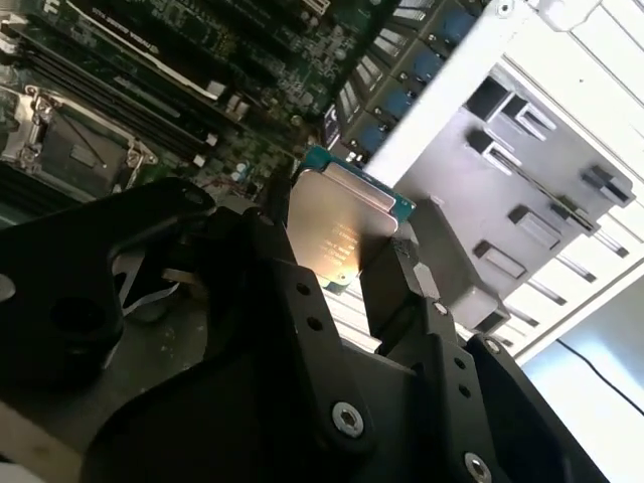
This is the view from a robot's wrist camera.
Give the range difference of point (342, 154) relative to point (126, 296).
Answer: roughly 12.8 cm
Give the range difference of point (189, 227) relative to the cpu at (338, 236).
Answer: roughly -4.2 cm
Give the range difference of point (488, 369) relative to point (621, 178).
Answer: roughly -24.5 cm
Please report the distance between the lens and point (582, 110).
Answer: roughly 34.0 cm
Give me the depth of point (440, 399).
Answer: roughly 7.8 cm
